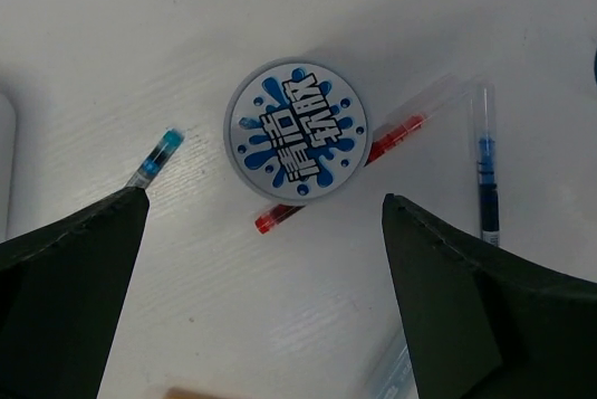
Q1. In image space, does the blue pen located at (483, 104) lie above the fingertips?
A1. yes

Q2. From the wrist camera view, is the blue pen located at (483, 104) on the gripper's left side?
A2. no

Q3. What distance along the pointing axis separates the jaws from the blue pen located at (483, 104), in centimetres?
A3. 10.0

